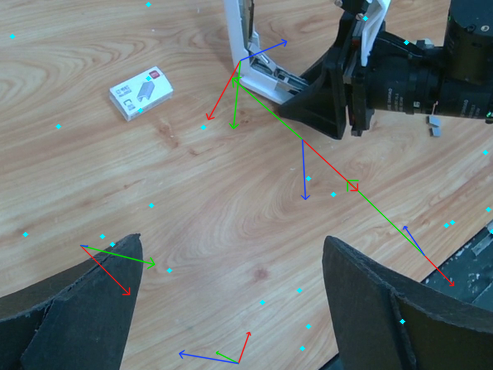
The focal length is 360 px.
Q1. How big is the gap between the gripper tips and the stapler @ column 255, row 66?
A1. 290 mm

